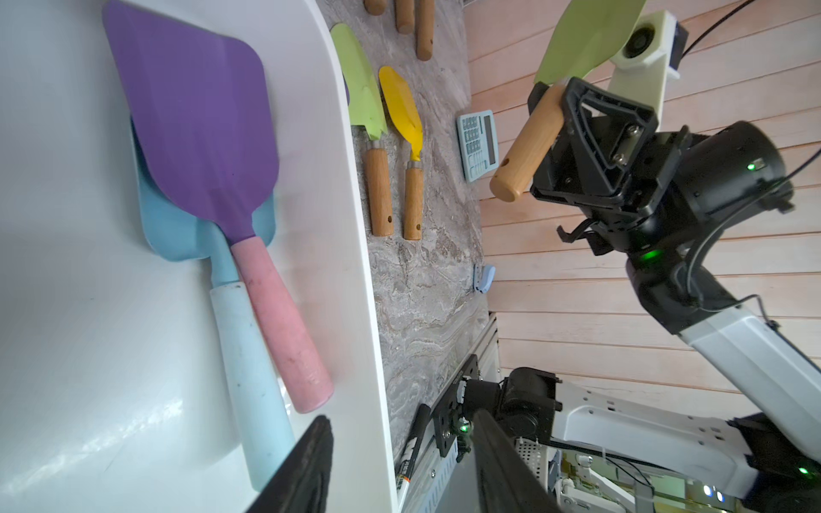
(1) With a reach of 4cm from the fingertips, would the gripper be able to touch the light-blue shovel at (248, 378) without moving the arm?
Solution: No.
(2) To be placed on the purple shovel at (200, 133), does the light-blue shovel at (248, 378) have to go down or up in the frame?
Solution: up
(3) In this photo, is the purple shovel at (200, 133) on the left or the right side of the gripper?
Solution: left
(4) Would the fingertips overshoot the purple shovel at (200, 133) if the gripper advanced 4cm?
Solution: No.
